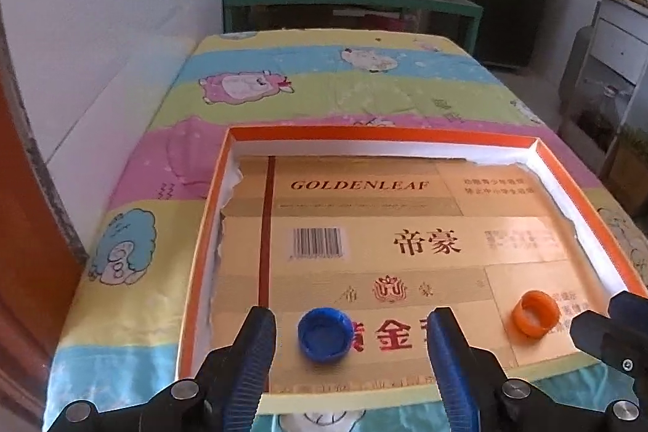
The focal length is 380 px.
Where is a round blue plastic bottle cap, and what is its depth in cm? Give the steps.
Pixel: (324, 330)
Endpoints: (298, 335), (353, 335)
Span in pixels = 353 - 298 = 55 px
True span ≈ 3.0 cm
Depth = focal length · true span / span in pixels = 380 · 3.0 / 55 = 20.7 cm
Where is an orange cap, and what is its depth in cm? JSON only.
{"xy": [537, 313], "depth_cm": 22.5}
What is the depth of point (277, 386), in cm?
18.4
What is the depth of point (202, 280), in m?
0.207
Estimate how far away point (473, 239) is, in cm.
27.2
